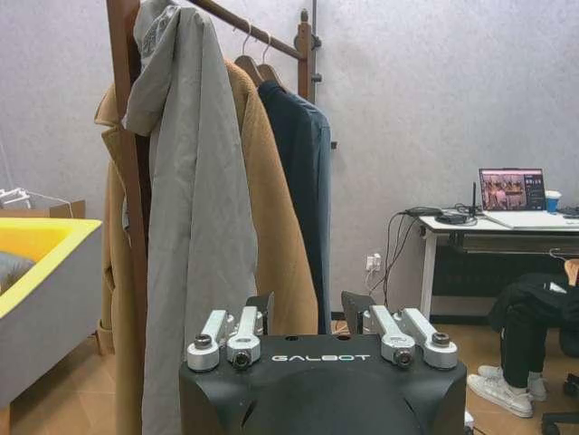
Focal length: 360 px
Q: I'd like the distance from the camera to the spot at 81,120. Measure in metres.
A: Approx. 2.18 metres
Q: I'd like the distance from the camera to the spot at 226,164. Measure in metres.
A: Approx. 0.46 metres
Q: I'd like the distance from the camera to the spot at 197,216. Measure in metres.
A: Approx. 0.47 metres
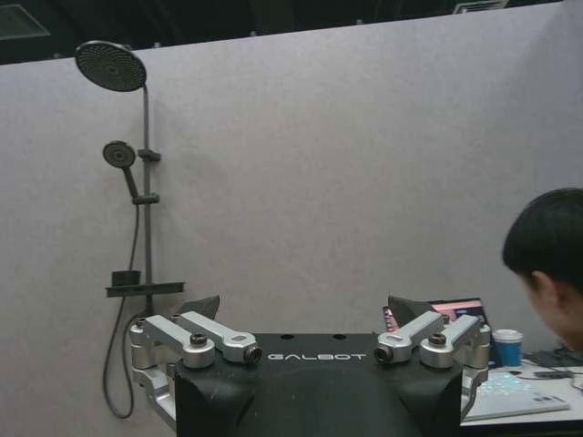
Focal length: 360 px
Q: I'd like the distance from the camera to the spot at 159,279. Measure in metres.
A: Approx. 1.48 metres
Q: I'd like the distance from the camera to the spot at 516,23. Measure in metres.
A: Approx. 1.53 metres
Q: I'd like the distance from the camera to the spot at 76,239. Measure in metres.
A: Approx. 1.53 metres
